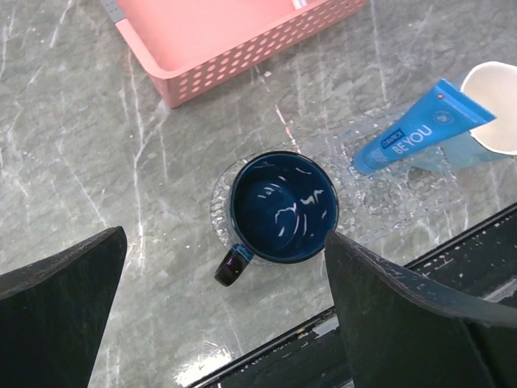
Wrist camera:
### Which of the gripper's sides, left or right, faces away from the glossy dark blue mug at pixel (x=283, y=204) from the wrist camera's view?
left

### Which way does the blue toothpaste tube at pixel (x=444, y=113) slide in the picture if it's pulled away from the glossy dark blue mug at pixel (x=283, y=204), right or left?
right

